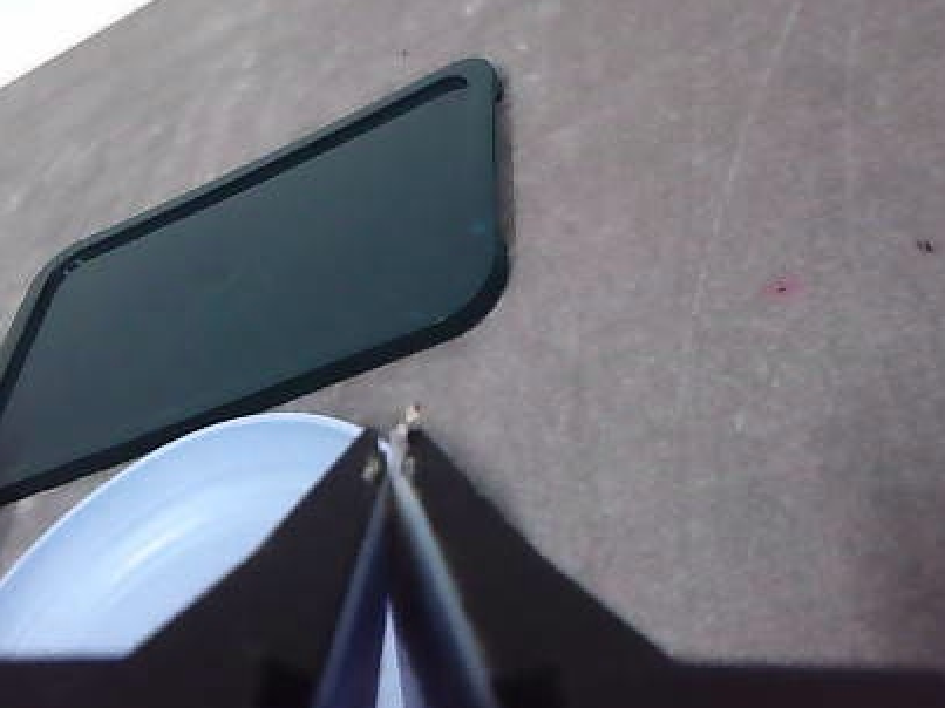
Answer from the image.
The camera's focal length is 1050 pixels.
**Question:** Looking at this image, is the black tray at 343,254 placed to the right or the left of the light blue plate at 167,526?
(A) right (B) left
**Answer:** (A)

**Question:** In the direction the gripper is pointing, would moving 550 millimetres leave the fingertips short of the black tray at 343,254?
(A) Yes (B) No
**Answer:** (B)

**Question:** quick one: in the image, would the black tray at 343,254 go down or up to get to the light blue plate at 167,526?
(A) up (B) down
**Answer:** (B)

